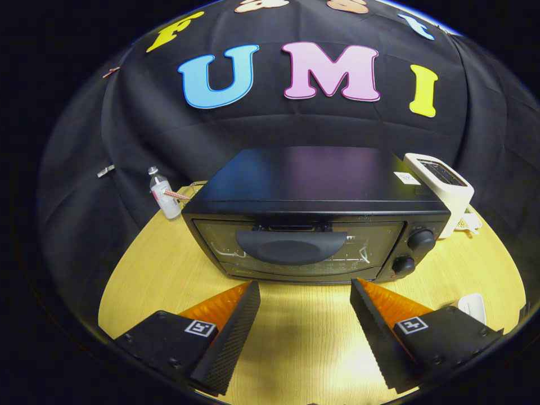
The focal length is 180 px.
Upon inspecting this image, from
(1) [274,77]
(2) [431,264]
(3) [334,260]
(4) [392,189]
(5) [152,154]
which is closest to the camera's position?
(4) [392,189]

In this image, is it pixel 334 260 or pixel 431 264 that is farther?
pixel 431 264

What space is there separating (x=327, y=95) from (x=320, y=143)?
0.230 meters

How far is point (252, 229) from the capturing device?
7.08 inches

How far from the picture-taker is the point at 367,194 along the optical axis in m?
0.169

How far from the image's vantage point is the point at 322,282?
0.242 metres

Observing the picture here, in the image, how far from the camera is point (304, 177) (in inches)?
8.64

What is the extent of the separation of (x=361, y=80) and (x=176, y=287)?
0.914 meters

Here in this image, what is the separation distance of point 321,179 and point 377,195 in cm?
7.0

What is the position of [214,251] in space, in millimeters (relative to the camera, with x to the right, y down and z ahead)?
(-77, 74, 232)

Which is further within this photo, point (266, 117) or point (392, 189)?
point (266, 117)

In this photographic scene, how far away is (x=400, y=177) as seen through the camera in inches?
7.60

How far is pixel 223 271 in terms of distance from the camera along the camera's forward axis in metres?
0.269

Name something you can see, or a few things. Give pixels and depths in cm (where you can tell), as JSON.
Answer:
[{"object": "pale wooden table", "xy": [298, 331], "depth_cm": 19.7}, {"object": "toaster oven", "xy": [303, 224], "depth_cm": 16.6}, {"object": "black cloth wall", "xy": [79, 185]}]

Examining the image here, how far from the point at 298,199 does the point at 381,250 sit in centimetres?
11.7

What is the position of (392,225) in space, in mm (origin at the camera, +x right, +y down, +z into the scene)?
(116, 25, 147)

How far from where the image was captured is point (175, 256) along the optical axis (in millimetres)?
369

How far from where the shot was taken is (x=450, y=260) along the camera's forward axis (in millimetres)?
216
